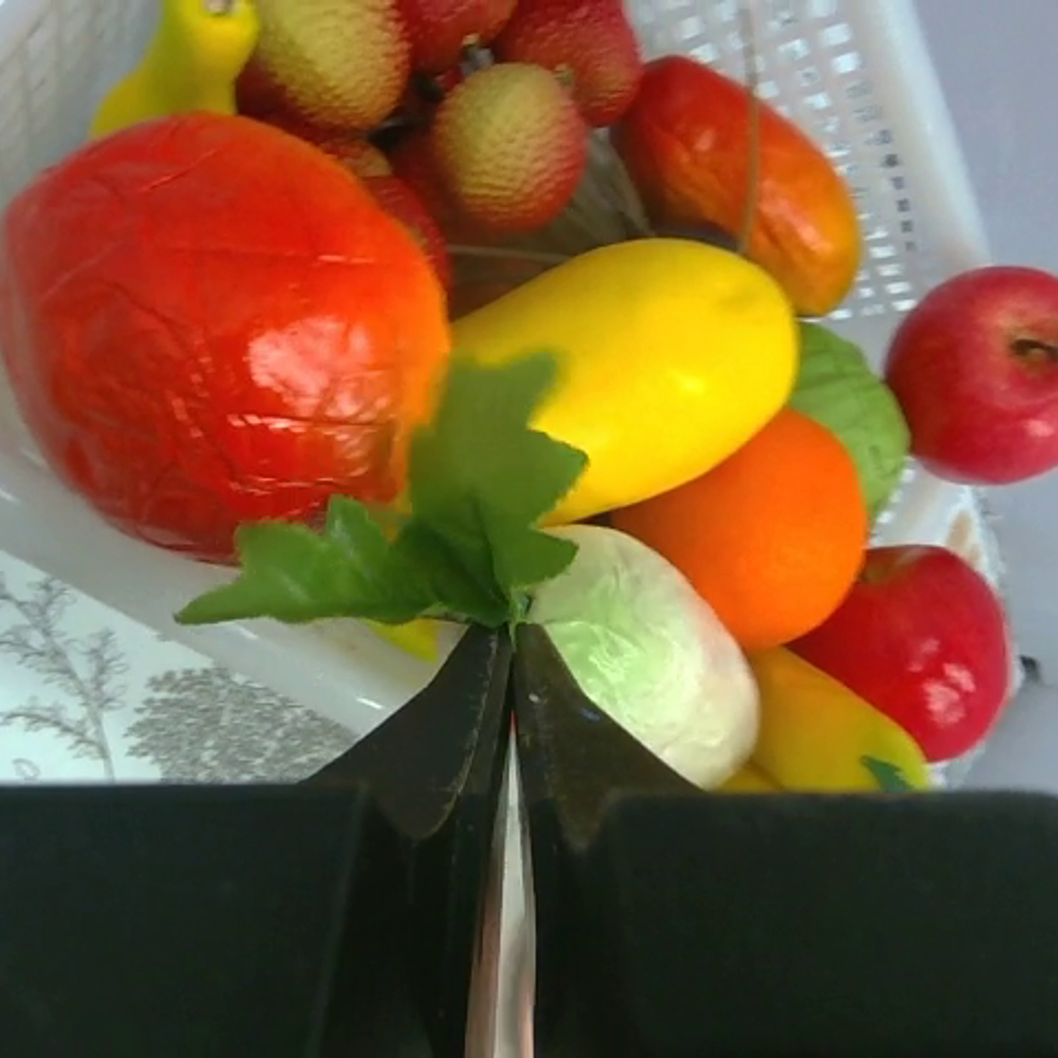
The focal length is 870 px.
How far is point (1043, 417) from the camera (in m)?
0.30
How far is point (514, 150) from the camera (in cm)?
19.1
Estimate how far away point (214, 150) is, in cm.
12.6
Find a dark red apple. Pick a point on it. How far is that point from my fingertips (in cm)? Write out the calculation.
Where the fingertips would meet: pixel (510, 641), depth ≈ 14.9 cm
Dark red apple: pixel (1003, 369), depth ≈ 29.5 cm
Ahead = object depth - fingertip depth = 29.5 - 14.9 = 14.6 cm
Right of the fingertips ≈ 16.9 cm
Down from the fingertips ≈ -7.6 cm
Total distance = √(ahead² + right² + down²) = √(14.6² + 16.9² + (-7.6)²) = 23.6 cm
